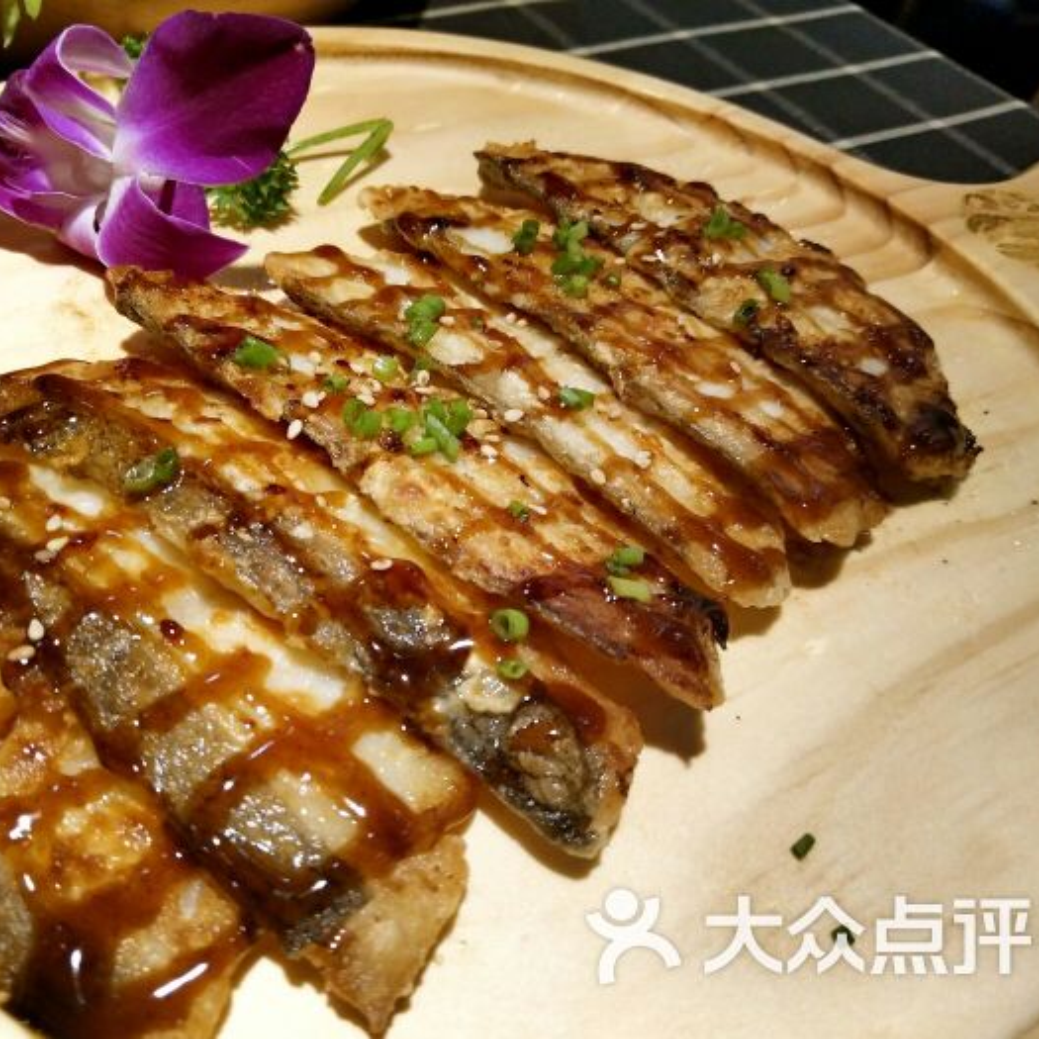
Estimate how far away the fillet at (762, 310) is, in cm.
21.1
